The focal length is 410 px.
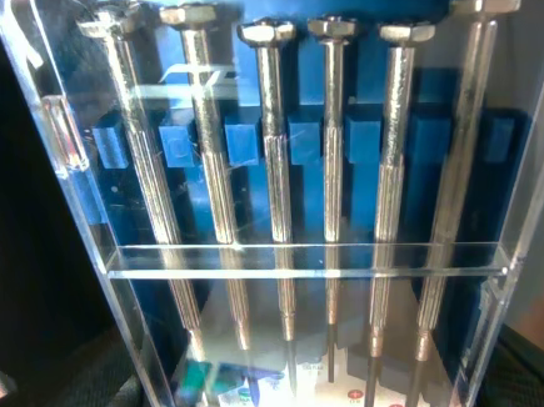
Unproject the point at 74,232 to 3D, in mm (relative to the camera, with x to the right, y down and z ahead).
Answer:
(-104, 15, 223)

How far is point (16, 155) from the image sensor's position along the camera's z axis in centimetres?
21.5

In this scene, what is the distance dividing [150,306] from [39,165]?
0.177 metres

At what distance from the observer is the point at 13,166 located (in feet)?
0.707

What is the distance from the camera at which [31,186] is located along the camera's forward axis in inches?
8.58

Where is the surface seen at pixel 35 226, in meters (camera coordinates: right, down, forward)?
(-0.122, 0.012, 0.219)

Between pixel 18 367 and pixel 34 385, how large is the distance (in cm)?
12.9

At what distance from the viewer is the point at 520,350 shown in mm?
71

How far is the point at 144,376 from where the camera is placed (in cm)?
8.3

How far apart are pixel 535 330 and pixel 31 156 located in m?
0.329

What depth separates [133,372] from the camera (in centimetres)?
7.9

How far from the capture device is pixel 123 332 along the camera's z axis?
0.254ft

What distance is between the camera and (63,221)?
22.2 cm

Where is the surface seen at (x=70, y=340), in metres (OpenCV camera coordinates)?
(-0.098, 0.067, 0.208)

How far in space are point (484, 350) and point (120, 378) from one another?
2.60 inches

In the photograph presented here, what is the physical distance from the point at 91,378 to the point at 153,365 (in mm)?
15

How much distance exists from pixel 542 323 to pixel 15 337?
307 mm

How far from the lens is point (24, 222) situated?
0.695 feet
